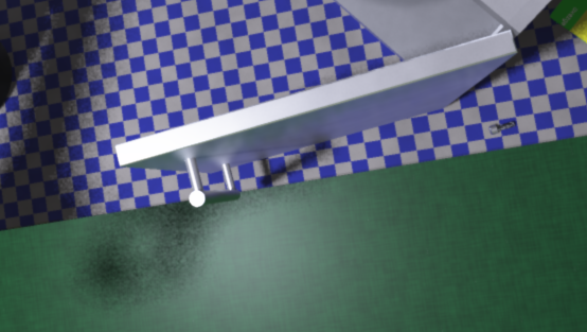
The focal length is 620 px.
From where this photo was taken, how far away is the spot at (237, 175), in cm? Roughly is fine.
66 centimeters

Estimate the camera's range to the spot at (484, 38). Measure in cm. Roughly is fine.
37 centimeters

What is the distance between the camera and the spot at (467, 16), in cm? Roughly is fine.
63 centimeters

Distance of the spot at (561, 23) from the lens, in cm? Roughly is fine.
63 centimeters

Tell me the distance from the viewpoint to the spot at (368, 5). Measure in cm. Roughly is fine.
64 centimeters

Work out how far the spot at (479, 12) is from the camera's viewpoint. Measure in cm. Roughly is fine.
63 centimeters

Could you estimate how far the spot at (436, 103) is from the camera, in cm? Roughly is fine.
56 centimeters

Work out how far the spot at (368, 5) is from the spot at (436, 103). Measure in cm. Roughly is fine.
15 centimeters

